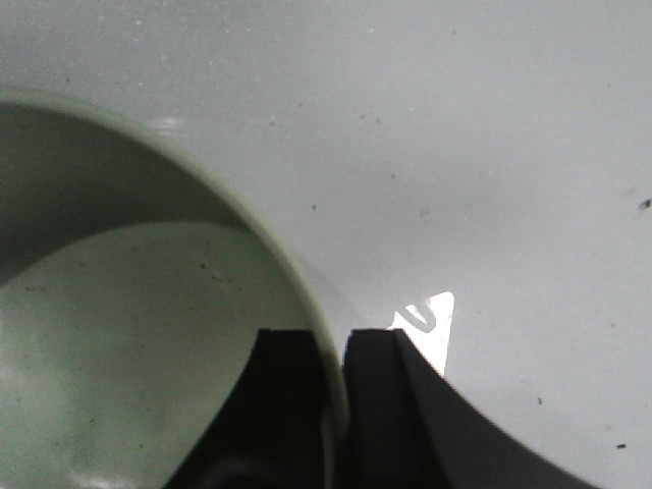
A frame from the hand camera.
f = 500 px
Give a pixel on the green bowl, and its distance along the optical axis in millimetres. (123,336), 151 millimeters
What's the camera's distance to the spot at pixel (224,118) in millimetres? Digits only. 148
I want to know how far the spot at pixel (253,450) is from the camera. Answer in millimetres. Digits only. 74
